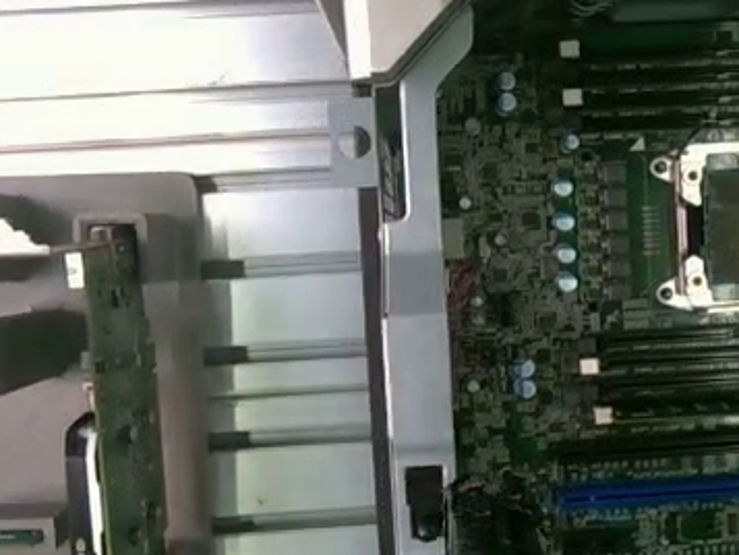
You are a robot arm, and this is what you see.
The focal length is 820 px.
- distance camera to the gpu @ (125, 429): 323 mm.
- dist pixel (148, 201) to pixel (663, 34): 241 mm.
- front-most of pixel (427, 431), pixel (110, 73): Pixel (427, 431).
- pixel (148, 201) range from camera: 379 mm.
